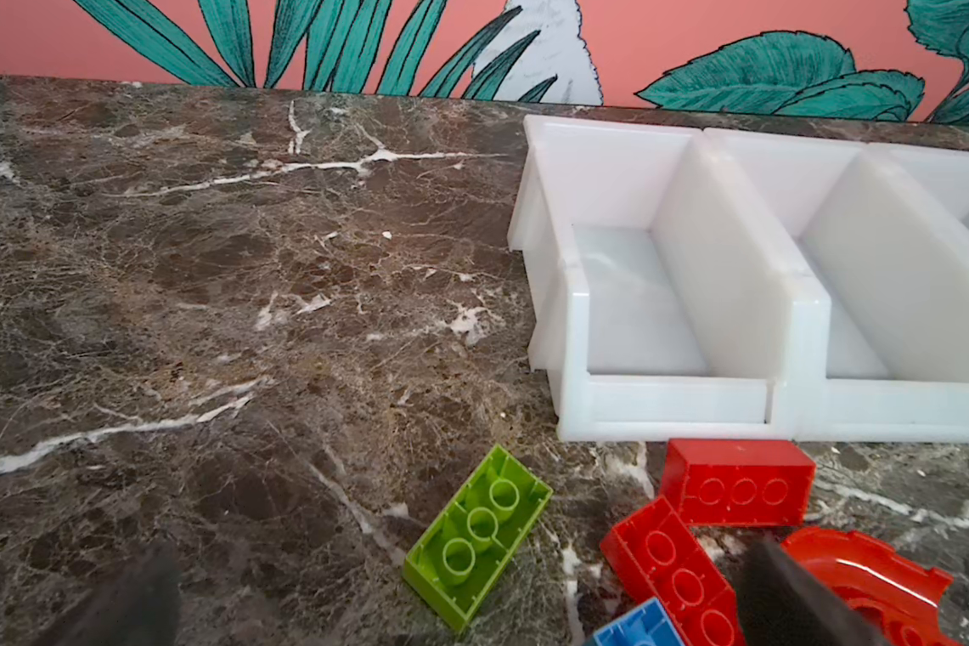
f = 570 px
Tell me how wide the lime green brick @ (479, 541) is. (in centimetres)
3.3cm
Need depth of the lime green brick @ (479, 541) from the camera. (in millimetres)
234mm
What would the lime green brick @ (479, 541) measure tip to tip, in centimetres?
6.7cm
